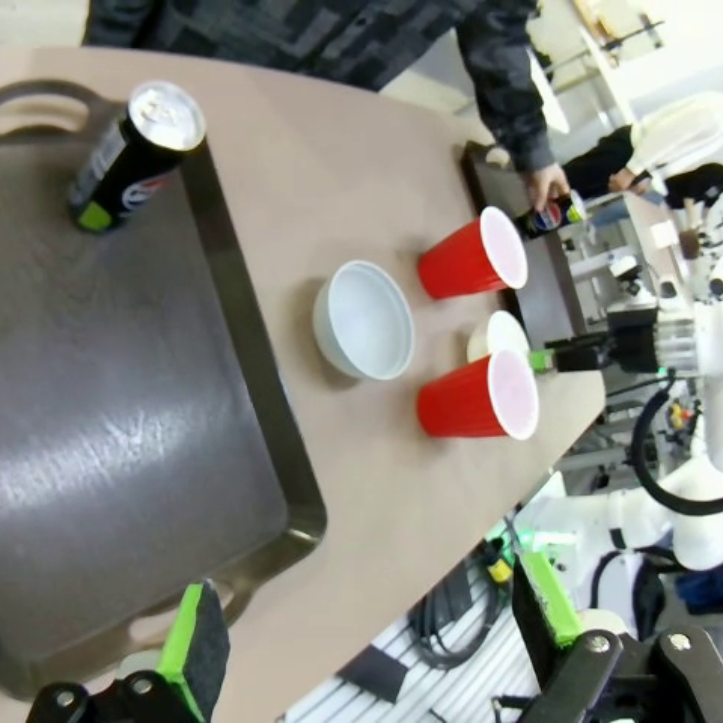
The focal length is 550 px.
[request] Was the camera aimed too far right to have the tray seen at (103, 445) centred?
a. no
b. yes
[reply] b
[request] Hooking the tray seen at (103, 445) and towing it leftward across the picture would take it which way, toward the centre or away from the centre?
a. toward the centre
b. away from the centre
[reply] b
